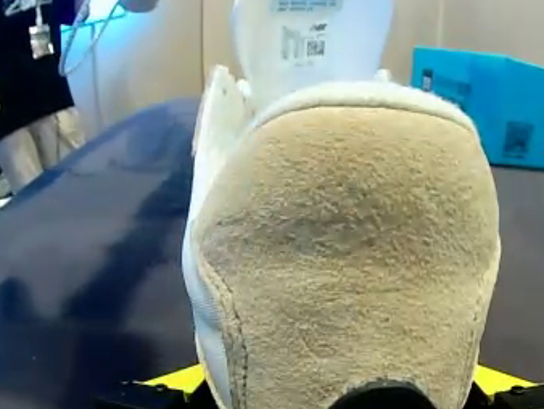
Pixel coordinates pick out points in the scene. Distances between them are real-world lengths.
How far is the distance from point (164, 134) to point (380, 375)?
21.73 inches

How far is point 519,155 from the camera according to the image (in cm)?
34.9

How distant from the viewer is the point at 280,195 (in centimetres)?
6.1

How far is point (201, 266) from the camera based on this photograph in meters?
0.07

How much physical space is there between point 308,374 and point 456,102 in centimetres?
50.1

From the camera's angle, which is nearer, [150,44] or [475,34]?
[475,34]

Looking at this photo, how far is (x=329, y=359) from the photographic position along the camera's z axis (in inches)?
2.40

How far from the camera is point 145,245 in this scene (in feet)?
0.79

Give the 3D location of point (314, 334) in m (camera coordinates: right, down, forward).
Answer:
(0.008, 0.025, 0.061)

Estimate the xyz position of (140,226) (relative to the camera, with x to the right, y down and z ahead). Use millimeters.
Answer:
(-110, 15, 268)

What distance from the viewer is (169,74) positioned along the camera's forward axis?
192.2cm

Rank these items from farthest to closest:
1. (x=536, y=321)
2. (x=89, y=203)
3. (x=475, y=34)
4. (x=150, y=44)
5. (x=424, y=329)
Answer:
(x=150, y=44), (x=475, y=34), (x=89, y=203), (x=536, y=321), (x=424, y=329)

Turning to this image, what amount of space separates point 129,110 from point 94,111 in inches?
10.47

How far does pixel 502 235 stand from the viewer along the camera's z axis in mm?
219

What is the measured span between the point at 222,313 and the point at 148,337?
4.66 inches

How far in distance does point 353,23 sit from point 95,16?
7.091ft

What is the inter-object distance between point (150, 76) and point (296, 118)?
215.5cm

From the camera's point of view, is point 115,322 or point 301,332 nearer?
point 301,332

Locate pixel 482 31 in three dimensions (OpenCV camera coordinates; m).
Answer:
(1.056, -0.983, 1.399)

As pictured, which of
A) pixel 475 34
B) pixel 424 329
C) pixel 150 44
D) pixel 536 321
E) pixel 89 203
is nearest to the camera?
pixel 424 329

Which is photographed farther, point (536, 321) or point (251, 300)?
point (536, 321)

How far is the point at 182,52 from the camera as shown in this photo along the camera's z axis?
1863mm

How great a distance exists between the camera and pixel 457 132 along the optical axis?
0.188ft
